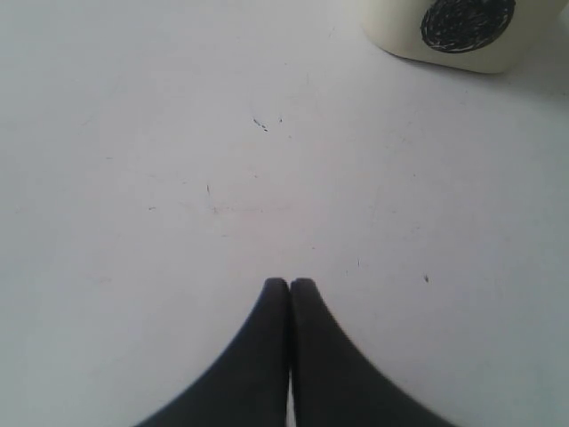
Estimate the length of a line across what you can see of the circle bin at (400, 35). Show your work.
Real size ≈ 16.4 cm
Opposite edges: (368, 36), (539, 36)
Apparent size = 539 - 368 = 171 px
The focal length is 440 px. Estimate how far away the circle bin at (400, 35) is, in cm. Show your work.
Depth = focal length * real size / apparent size = 440 * 16.4 / 171 = 42.2 cm
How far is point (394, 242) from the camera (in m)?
0.295
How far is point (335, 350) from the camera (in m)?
0.078
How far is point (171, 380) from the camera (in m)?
0.206
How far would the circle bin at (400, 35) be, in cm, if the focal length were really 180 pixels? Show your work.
Depth = focal length * real size / apparent size = 180 * 16.4 / 171 = 17.3 cm
